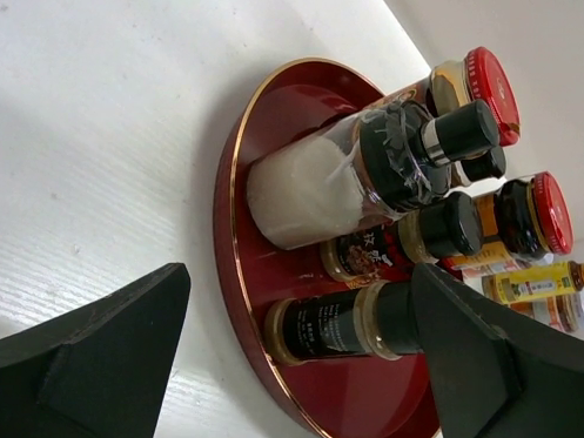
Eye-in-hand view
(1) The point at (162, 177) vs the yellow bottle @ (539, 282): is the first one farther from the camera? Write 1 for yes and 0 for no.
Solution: 0
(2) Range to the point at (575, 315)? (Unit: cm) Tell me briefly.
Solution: Around 54.1 centimetres.
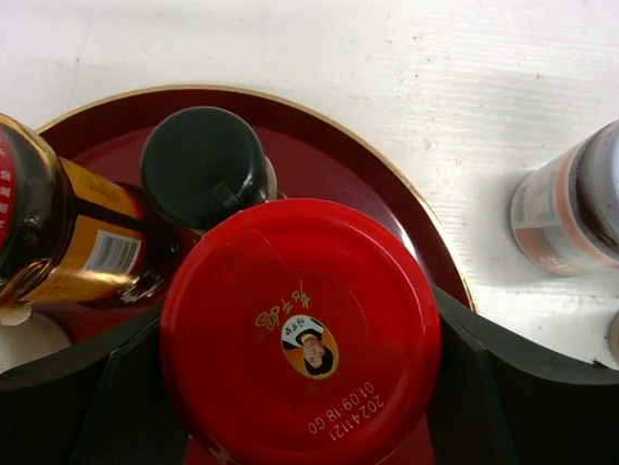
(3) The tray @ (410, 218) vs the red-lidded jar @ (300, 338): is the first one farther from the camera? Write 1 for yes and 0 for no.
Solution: 1
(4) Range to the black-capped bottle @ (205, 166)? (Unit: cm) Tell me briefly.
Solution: Around 13.7 centimetres.
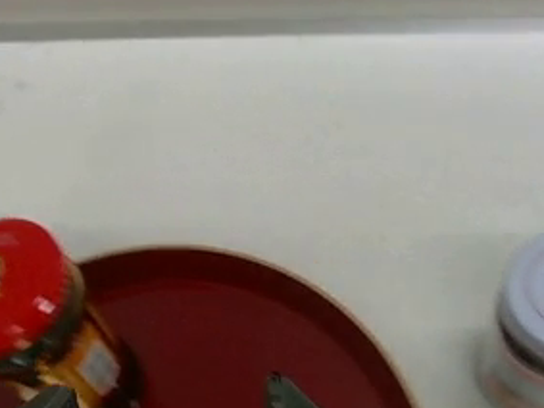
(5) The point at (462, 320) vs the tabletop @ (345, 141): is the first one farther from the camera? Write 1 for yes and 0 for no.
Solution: 0
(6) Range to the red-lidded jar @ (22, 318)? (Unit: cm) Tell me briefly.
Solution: Around 29.6 centimetres.
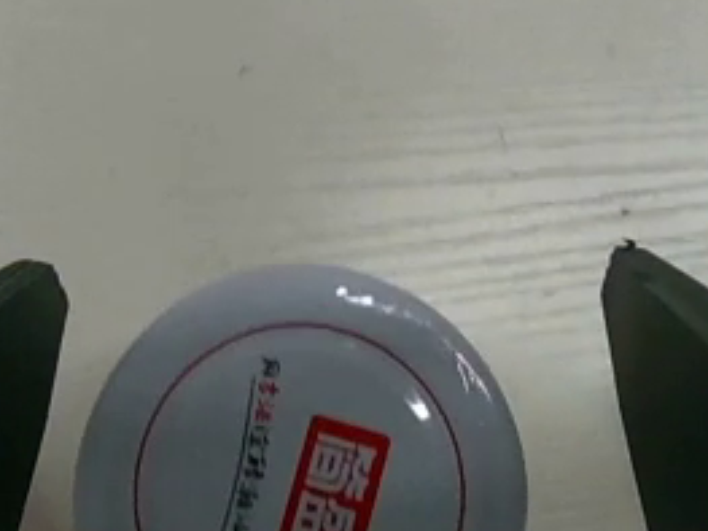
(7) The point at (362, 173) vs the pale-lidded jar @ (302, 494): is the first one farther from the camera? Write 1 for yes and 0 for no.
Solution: 1
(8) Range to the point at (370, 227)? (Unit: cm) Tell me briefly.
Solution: Around 24.2 centimetres.
